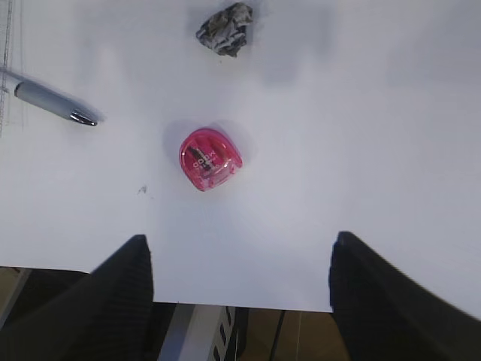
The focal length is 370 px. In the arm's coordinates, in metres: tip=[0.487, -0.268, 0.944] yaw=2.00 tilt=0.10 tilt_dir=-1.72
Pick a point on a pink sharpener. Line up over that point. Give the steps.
Pink sharpener: pixel (209, 158)
Going straight down, the gripper lands at: (251, 126)
Error right in the image ≈ -0.028 m
Error up in the image ≈ -0.018 m
Image right, in the arm's axes = (cos(yaw), sin(yaw)) = (cos(2.00), sin(2.00)) = (-0.416, 0.909)
Image up, in the arm's axes = (-sin(yaw), cos(yaw)) = (-0.909, -0.416)
Move = error right * image right + error up * image up = -0.028 * (-0.416, 0.909) + (-0.018) * (-0.909, -0.416) = (0.028, -0.018) m
New position = tip + move = (0.487, -0.268) + (0.028, -0.018) = (0.515, -0.286) m
Distance to move = sqrt(0.028^2 + (-0.018)^2) = 0.033 m
Lined up before moving (within 0.02 m)? 0.033 >= 0.02, so no
